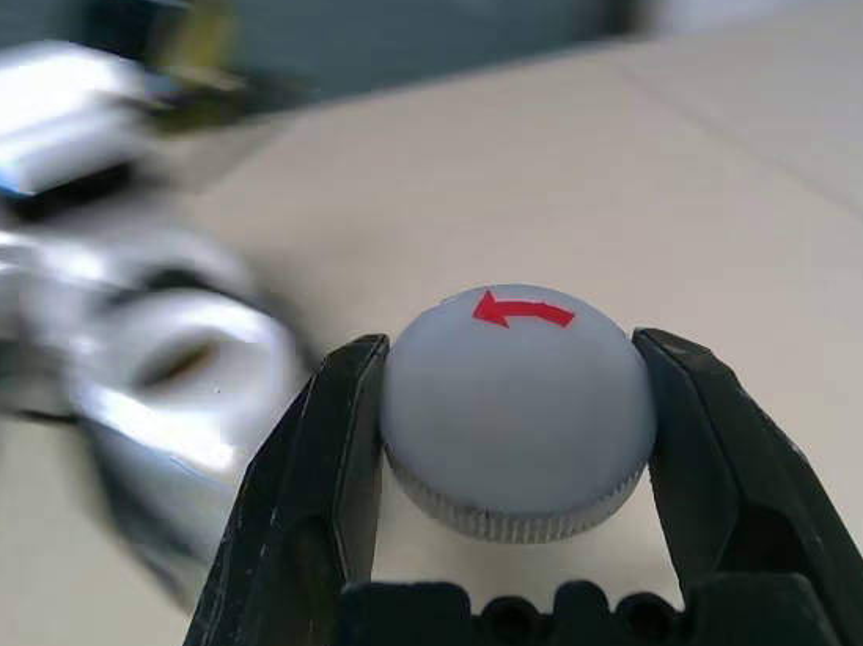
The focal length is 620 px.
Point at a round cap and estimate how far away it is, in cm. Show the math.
Position in the image: (519, 415)
Opposite edges: (381, 413), (654, 413)
Apparent size = 654 - 381 = 273 px
Physical size ≈ 4.8 cm
Distance = focal length × physical size / apparent size = 620 × 4.8 / 273 = 10.9 cm
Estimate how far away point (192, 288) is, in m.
0.210
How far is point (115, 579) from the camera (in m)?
0.277
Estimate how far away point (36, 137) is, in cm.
16.9
